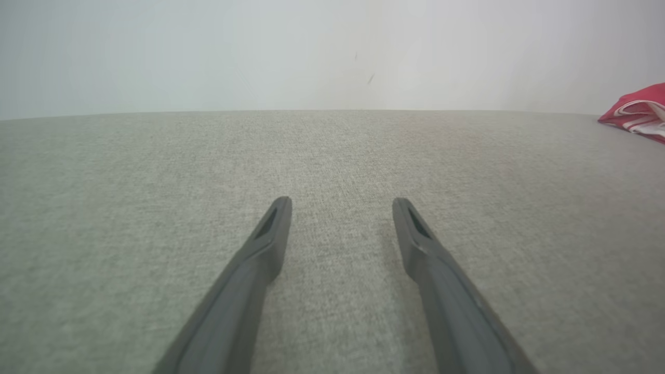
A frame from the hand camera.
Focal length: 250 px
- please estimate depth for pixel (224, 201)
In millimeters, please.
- 118 mm
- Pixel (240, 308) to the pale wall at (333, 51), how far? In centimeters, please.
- 44.0 cm
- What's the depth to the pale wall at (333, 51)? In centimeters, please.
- 40.9 cm
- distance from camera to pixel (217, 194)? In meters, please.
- 0.121 m
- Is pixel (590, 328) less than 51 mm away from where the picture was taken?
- No
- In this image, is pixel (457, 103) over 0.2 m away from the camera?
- Yes
